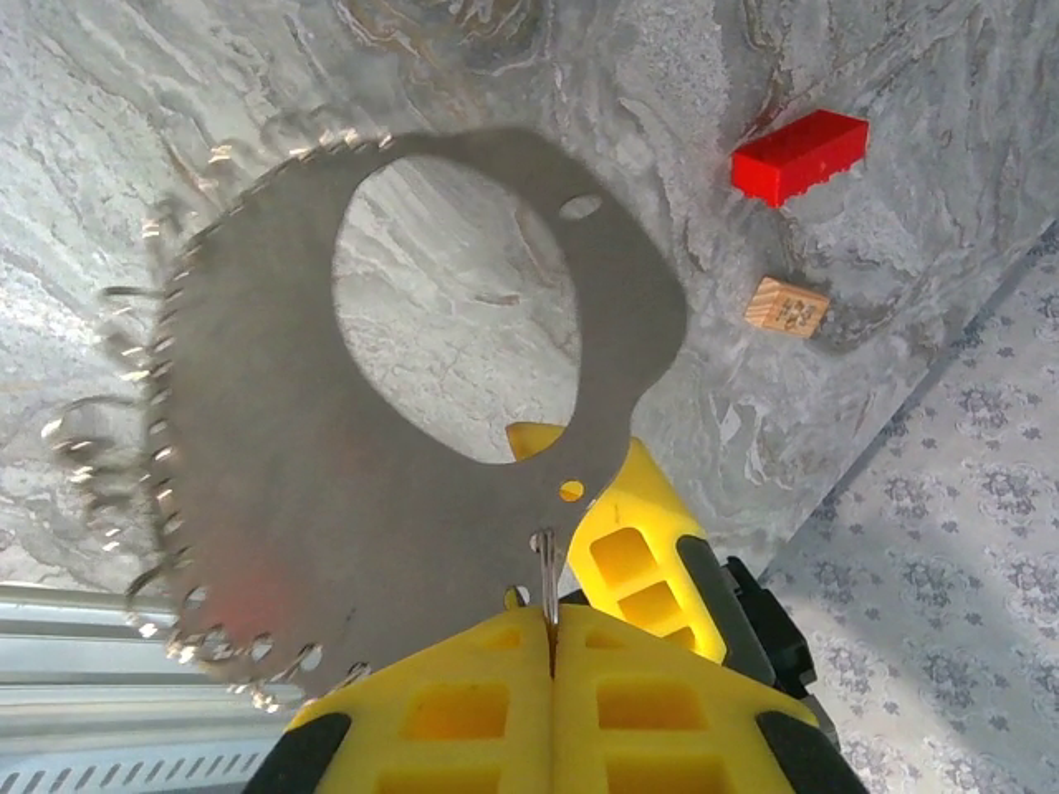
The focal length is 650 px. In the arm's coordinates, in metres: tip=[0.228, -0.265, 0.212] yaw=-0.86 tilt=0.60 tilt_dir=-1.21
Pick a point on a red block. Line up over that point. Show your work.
Red block: at (778, 166)
Going straight down, the gripper lands at: (240, 218)
Offset right in the picture ≈ 0.239 m
Offset up in the picture ≈ -0.014 m, ignoring height (the point only appears above the landing spot because of the viewpoint)
Picture right, in the arm's axes = (cos(yaw), sin(yaw)) = (cos(-0.86), sin(-0.86)) = (0.652, -0.758)
Picture up, in the arm's axes = (-sin(yaw), cos(yaw)) = (0.758, 0.652)
Move = offset right × picture right + offset up × picture up = 0.239 × (0.652, -0.758) + (-0.014) × (0.758, 0.652) = (0.145, -0.190) m
New position = tip + move = (0.228, -0.265) + (0.145, -0.190) = (0.373, -0.455) m
Length of the move = √(0.145² + (-0.190)²) = 0.239 m
Lined up already (within 0.02 m)? 0.239 ≥ 0.02, so no
